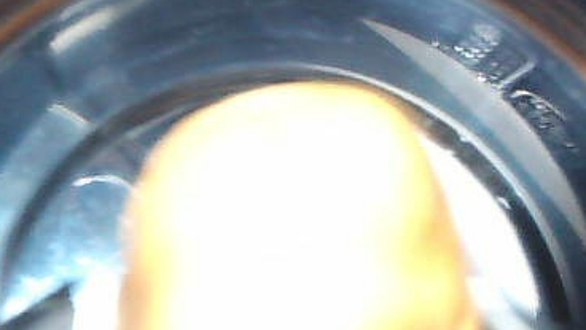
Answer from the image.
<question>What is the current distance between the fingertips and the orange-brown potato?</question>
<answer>approximately 1.4 inches</answer>
